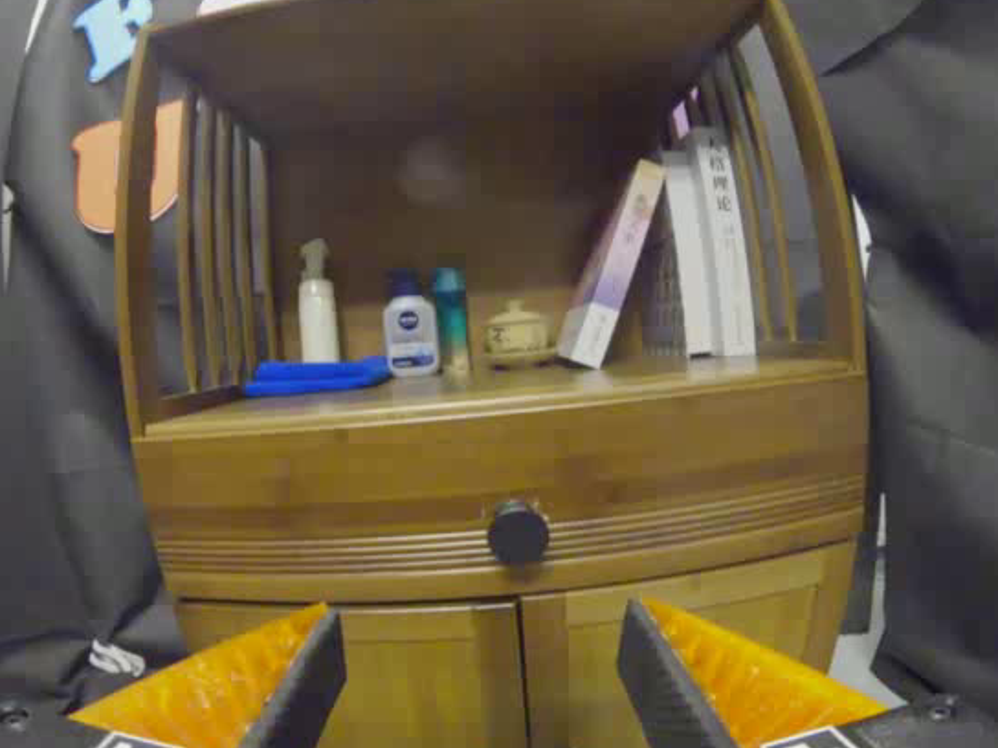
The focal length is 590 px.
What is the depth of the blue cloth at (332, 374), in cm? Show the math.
True size ≈ 15.1 cm
Opposite edges: (249, 379), (389, 372)
Size in the image = √((389 - 249)² + (379 - 372)²) = 140 px
Depth = focal length × true size / size in the image = 590 × 15.1 / 140 = 63.6 cm
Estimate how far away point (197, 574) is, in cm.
38.3
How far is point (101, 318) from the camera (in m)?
1.05
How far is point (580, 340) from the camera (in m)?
0.57
